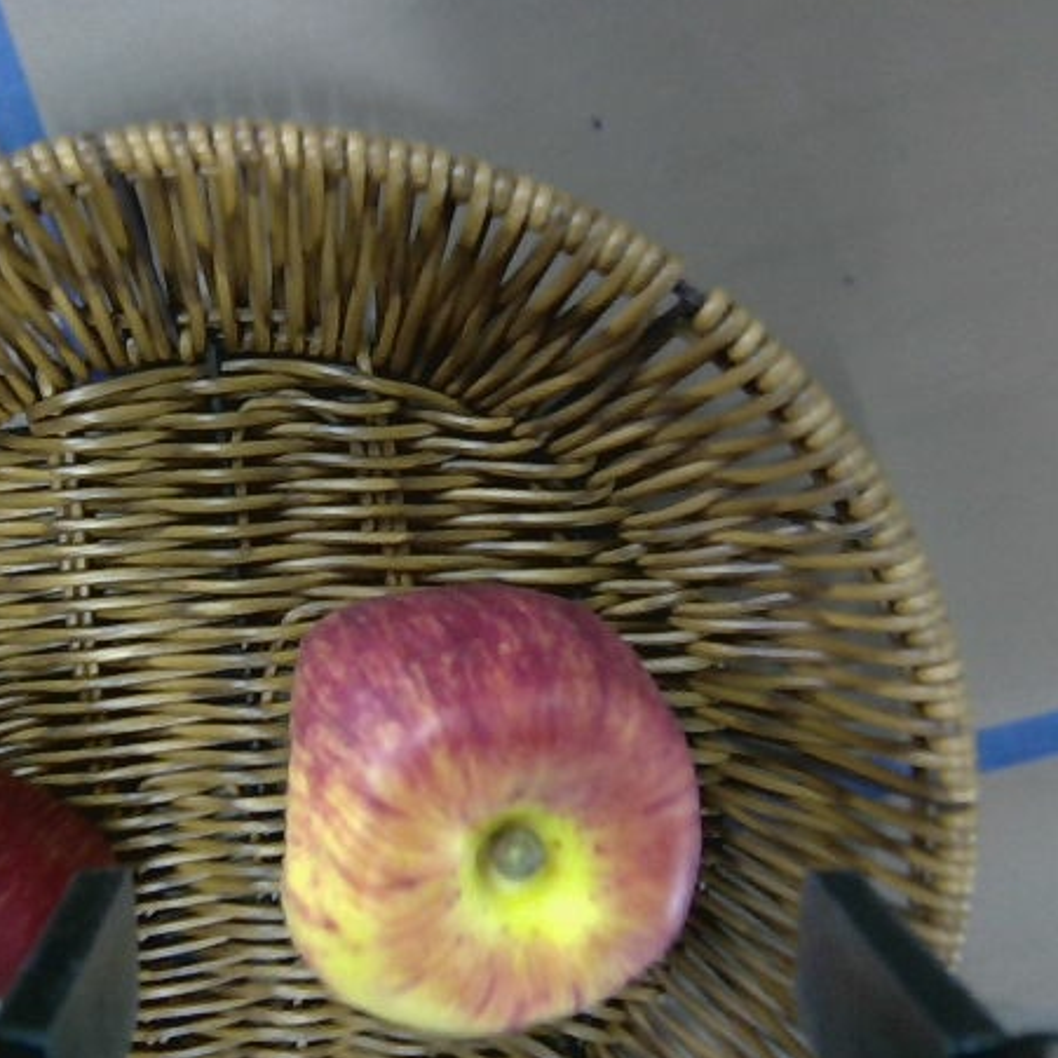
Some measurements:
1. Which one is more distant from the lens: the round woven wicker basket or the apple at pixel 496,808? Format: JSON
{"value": "round woven wicker basket"}
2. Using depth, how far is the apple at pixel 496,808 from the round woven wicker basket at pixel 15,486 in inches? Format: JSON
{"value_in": 4.7}
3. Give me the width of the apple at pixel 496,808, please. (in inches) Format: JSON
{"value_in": 2.7}
